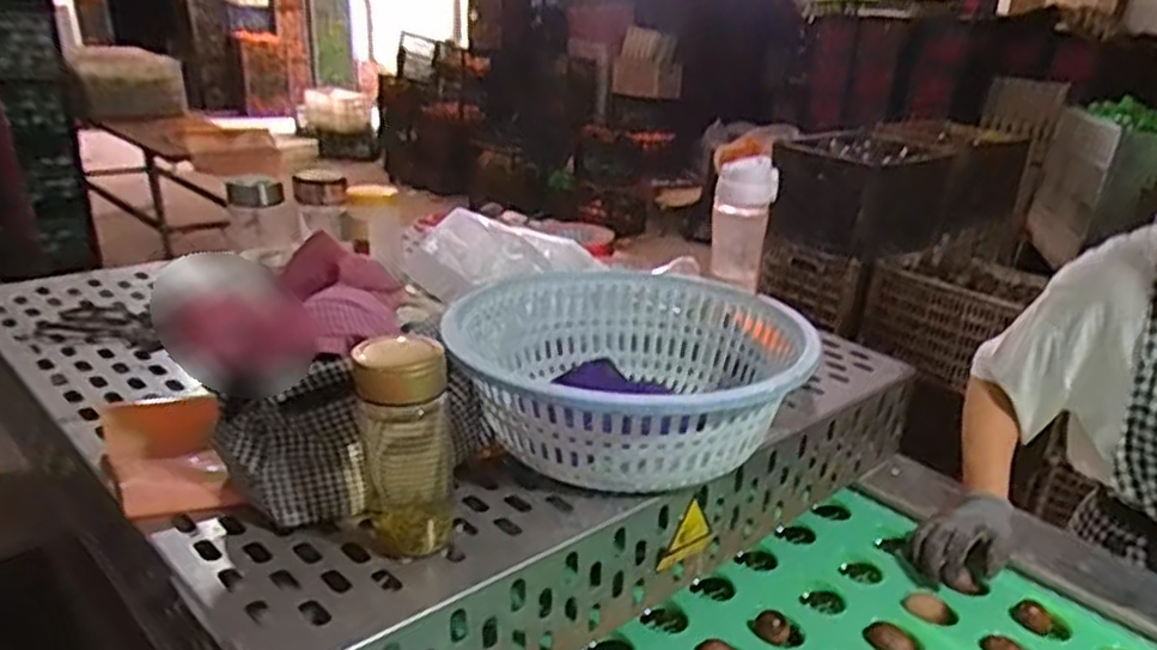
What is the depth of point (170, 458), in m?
0.756
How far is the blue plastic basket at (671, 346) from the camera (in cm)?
90.5
